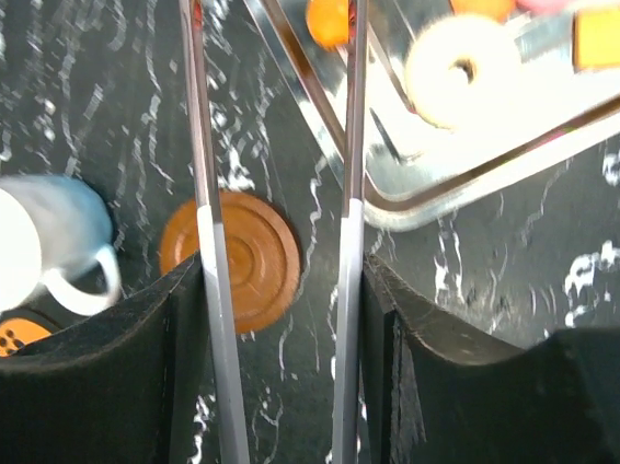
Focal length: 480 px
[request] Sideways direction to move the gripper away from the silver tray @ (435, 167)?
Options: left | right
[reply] left
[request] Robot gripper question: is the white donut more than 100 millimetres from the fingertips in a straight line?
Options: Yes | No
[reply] Yes
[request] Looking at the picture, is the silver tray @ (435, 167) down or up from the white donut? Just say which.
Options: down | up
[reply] down
